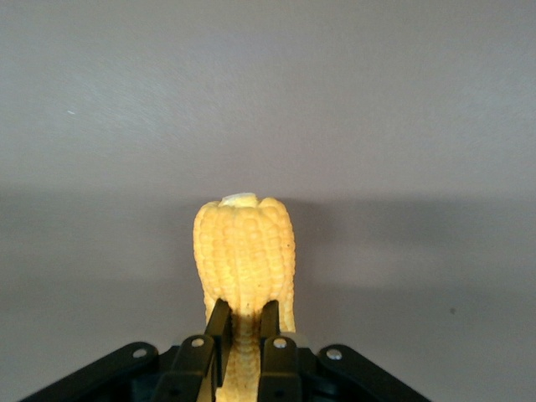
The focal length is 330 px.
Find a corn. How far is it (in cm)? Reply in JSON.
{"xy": [244, 246], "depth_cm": 15.0}
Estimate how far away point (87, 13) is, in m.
0.183
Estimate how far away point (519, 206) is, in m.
0.184
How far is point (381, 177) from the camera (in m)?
0.186
